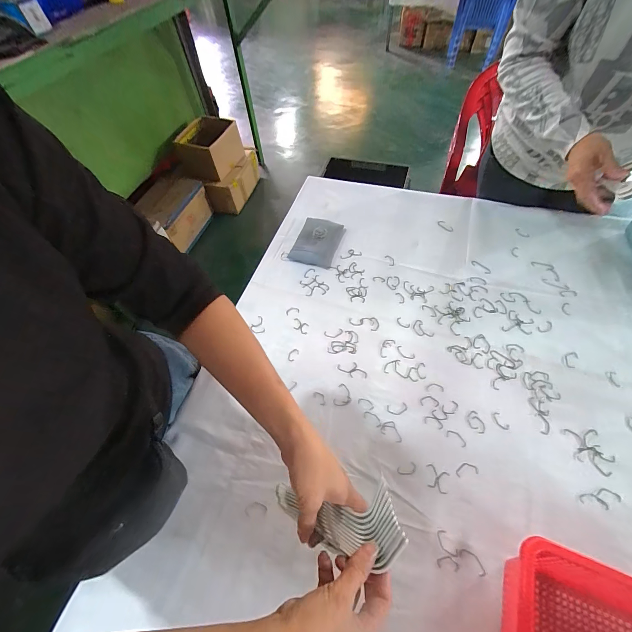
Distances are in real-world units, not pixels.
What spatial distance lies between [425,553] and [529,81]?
0.883 meters

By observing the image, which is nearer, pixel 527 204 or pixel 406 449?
pixel 406 449

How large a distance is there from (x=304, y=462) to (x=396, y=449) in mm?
331

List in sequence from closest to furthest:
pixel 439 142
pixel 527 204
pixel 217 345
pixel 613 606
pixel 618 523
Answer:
1. pixel 217 345
2. pixel 613 606
3. pixel 618 523
4. pixel 527 204
5. pixel 439 142

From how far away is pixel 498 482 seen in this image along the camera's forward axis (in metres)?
0.523

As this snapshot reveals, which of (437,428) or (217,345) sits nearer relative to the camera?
(217,345)

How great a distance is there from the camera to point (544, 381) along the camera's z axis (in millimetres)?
613

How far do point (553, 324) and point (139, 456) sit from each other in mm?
849

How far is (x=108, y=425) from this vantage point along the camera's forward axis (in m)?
0.368

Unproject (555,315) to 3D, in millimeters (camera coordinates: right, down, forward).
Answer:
(560, -2, 696)

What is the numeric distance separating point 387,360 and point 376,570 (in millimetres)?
413

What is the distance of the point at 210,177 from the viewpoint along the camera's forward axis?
1752mm

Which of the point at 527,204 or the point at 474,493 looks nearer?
the point at 474,493

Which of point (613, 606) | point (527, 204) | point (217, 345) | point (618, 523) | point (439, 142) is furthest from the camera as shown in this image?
point (439, 142)

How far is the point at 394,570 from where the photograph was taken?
46.3 cm

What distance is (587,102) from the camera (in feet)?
1.884

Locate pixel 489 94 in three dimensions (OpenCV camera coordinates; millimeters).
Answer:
(694, -889, 1195)

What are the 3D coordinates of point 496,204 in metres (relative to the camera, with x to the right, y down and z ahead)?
(0.552, -0.343, 0.912)

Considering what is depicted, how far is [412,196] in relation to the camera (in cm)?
97.2

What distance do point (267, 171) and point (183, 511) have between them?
2094 mm

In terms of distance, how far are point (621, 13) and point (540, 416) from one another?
0.688 meters

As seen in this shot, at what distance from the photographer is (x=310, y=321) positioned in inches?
28.71

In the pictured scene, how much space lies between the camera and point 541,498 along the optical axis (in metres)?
0.506
